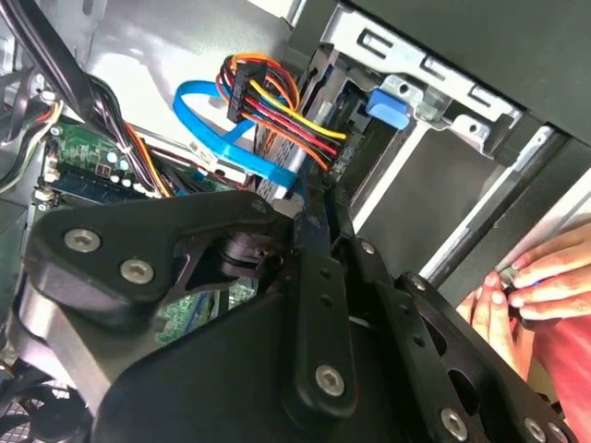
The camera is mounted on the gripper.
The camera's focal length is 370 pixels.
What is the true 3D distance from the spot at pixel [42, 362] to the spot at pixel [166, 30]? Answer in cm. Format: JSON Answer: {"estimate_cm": 25.0}
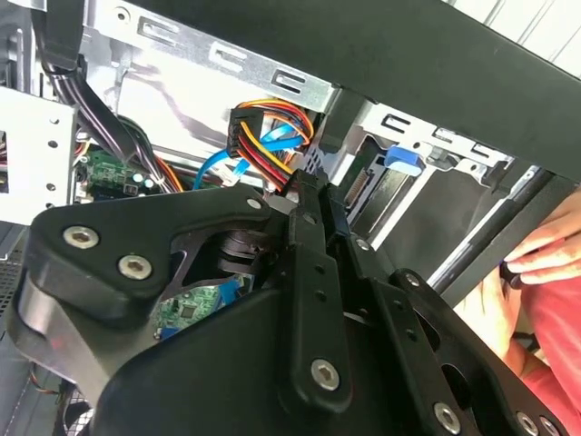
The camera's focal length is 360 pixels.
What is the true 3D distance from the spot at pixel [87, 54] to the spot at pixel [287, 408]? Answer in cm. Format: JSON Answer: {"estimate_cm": 22.9}
